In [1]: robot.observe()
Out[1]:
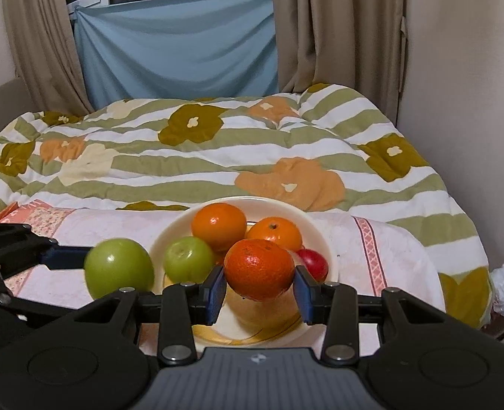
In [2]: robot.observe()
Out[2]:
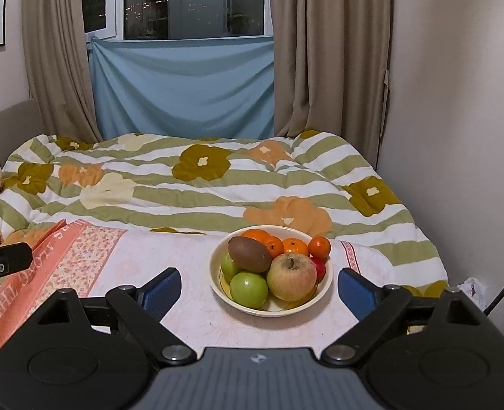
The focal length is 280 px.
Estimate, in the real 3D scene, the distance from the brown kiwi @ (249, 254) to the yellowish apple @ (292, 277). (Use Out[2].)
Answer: 6.7 centimetres
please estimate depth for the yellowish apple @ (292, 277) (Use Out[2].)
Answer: 36.8 centimetres
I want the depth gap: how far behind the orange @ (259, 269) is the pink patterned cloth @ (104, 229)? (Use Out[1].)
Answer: 23.4 centimetres
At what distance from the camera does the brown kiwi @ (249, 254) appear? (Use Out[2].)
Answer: 38.2 centimetres
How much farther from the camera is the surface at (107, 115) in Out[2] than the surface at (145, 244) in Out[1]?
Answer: 124.1 centimetres
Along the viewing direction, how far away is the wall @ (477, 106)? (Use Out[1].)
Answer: 65.4 centimetres
